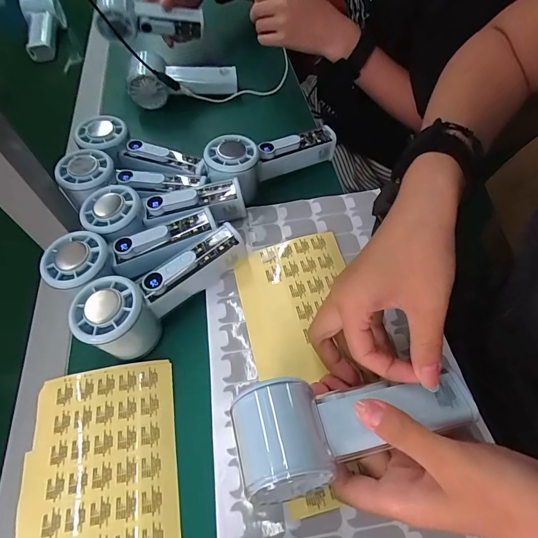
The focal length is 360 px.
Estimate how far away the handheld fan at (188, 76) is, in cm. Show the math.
Opposite edges: (127, 72), (237, 92)
Actual size ~ 16.1 cm
Size in the image = sqrt((237 - 127)**2 + (92 - 72)**2) = 112 px
Distance = focal length * actual size / size in the image = 360 * 16.1 / 112 = 51.8 cm
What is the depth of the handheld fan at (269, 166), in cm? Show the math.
Opposite edges: (202, 157), (336, 145)
Actual size ~ 15.1 cm
Size in the image = sqrt((336 - 202)**2 + (157 - 145)**2) = 135 px
Distance = focal length * actual size / size in the image = 360 * 15.1 / 135 = 40.3 cm
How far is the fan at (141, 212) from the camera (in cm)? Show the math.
Opposite edges: (79, 218), (240, 191)
Actual size ~ 16.1 cm
Size in the image = sqrt((240 - 79)**2 + (218 - 191)**2) = 163 px
Distance = focal length * actual size / size in the image = 360 * 16.1 / 163 = 35.6 cm
